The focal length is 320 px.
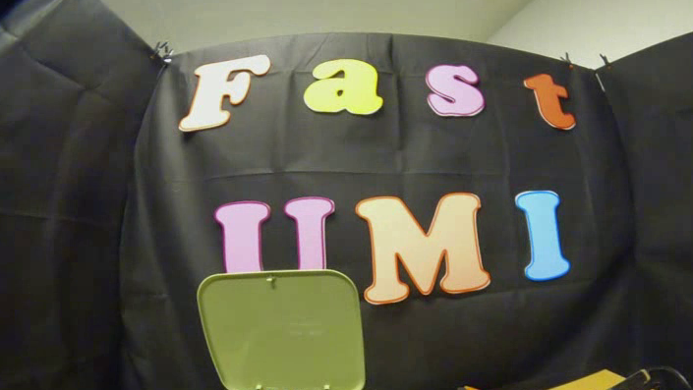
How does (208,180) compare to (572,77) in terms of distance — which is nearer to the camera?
(208,180)

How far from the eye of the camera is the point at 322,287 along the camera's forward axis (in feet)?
1.04

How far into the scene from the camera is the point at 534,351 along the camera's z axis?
655 mm

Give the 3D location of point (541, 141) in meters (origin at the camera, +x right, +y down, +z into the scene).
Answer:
(0.586, -0.211, 0.812)

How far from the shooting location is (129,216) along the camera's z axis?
728 mm

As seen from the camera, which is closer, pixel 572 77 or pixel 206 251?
pixel 206 251

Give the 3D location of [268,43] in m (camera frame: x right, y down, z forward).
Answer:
(-0.272, -0.597, 0.925)

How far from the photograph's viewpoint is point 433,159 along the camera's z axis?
800 millimetres

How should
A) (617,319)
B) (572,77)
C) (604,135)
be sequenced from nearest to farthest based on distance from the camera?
(617,319), (604,135), (572,77)

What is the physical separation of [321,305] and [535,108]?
3.138 feet

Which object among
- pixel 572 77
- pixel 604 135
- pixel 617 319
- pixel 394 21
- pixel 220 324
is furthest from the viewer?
pixel 394 21

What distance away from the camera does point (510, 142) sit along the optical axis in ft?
2.66

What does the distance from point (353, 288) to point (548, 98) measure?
100.5 cm

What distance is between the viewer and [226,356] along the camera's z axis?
0.995 ft

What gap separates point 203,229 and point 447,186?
64.4 cm

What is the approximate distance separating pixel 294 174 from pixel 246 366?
554 millimetres

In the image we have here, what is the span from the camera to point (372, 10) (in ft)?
6.11

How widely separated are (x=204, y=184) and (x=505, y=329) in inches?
36.01

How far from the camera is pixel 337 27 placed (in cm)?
204.8

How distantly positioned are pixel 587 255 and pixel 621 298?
0.25 meters

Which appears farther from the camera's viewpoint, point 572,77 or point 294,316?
point 572,77

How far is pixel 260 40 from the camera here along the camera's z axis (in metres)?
0.93

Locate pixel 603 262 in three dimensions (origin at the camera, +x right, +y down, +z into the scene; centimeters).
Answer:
(78.0, 20.0, 68.7)
